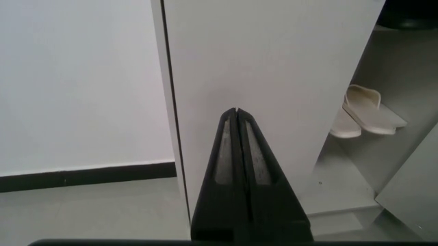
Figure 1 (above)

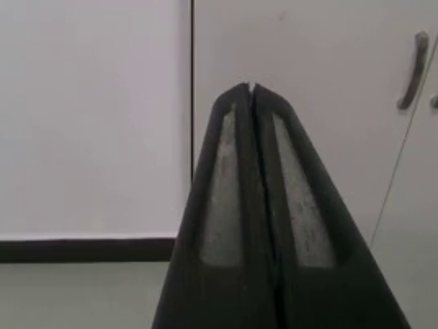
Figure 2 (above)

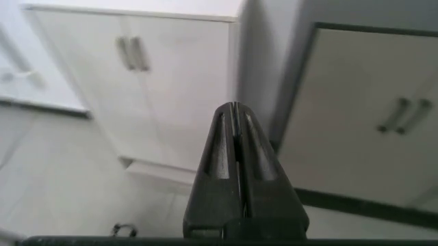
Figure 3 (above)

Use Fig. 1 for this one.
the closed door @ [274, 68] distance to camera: 241 millimeters
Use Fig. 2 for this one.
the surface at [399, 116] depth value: 538 millimeters
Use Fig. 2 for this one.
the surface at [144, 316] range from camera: 957 millimeters
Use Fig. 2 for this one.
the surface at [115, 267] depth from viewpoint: 1041 millimeters
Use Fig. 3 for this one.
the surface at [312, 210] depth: 923 millimeters
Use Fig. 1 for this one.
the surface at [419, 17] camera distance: 262 millimeters
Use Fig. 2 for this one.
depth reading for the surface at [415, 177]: 600 millimeters
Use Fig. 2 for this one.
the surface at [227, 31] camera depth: 446 millimeters
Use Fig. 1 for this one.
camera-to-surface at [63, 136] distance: 566 millimeters
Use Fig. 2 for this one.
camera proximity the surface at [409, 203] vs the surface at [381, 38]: The surface at [381, 38]
